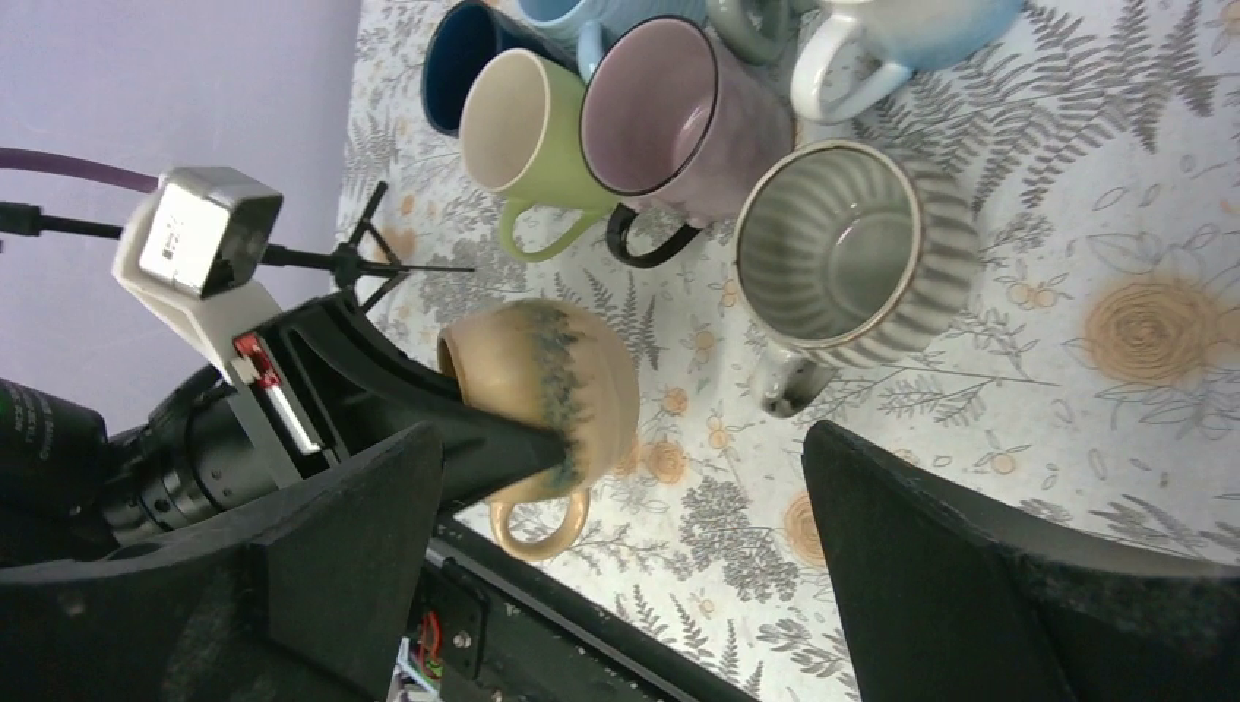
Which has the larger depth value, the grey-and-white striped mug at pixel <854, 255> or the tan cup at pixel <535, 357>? That's the grey-and-white striped mug.
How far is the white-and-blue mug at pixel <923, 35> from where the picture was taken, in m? 0.267 m from the camera.
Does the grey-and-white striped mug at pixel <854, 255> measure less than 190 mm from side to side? yes
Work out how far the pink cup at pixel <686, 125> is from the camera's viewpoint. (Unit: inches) 15.6 in from the camera.
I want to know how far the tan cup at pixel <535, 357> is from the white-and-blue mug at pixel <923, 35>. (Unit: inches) roughly 8.5 in
